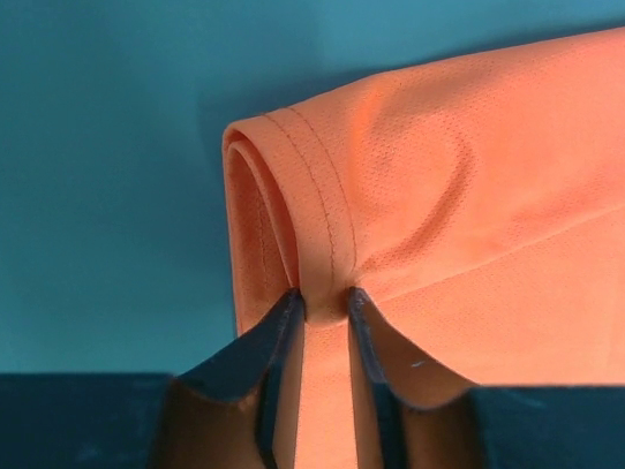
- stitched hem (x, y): (316, 211)
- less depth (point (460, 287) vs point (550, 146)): point (550, 146)
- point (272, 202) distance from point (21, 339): 9 centimetres
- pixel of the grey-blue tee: grey-blue tee not found
